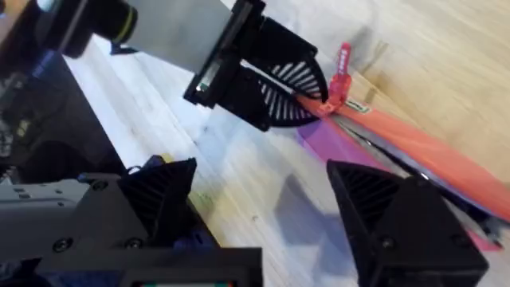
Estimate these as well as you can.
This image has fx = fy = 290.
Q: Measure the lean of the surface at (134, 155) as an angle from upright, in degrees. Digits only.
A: 90
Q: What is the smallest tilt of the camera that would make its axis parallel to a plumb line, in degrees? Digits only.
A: 27
